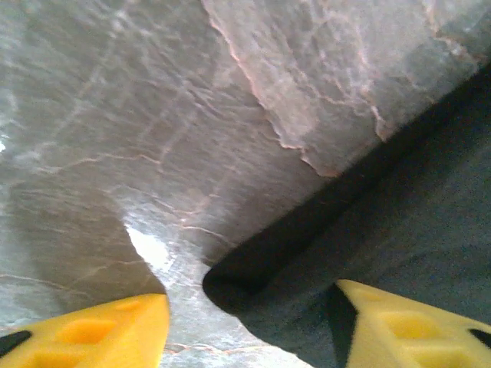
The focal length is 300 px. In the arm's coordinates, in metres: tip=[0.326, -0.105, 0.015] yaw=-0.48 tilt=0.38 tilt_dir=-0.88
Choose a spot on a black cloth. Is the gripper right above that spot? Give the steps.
Black cloth: pixel (400, 226)
Where the gripper would land: (245, 296)
Error right in the picture ≈ 0.045 m
Error up in the picture ≈ 0.022 m
Picture right, in the arm's axes = (cos(yaw), sin(yaw)) = (cos(-0.48), sin(-0.48)) = (0.887, -0.462)
Picture up, in the arm's axes = (-sin(yaw), cos(yaw)) = (0.462, 0.887)
Move = error right * picture right + error up * picture up = 0.045 * (0.887, -0.462) + 0.022 * (0.462, 0.887) = (0.050, -0.001) m
Target = tip + move = (0.326, -0.105) + (0.050, -0.001) = (0.376, -0.106) m
Distance to move = sqrt(0.050^2 + (-0.001)^2) = 0.050 m
Lined up (within 0.02 m)? 0.050 >= 0.02, so no
